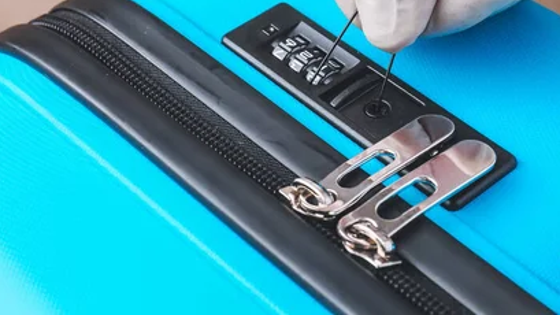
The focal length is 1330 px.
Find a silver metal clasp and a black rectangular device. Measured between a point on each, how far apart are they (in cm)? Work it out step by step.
Silver metal clasp: at (386, 148), depth ~ 38.5 cm
Black rectangular device: at (347, 86), depth ~ 41.2 cm
Gap across the image ~ 2.0 cm
Depth gap = 41.2 - 38.5 = 2.7 cm
Straight-line distance = sqrt(gap across the image**2 + depth gap**2) = sqrt(2.0**2 + 2.7**2) = 3.4 cm
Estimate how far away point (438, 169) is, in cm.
38.1
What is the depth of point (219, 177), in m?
0.374
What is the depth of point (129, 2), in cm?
43.2
